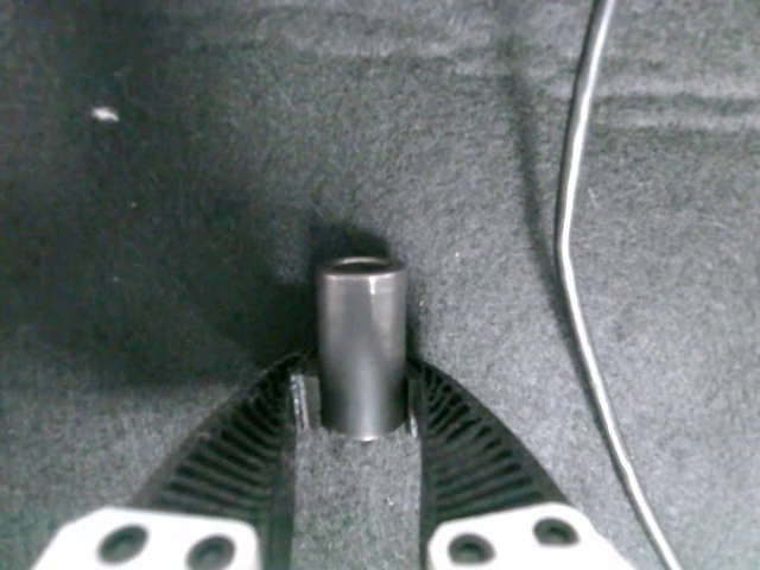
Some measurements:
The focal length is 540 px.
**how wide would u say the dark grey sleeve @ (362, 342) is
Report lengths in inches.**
About 0.7 inches

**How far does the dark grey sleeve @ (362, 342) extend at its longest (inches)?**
About 1.5 inches

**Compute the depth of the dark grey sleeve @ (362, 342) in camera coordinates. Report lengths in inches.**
About 4.2 inches

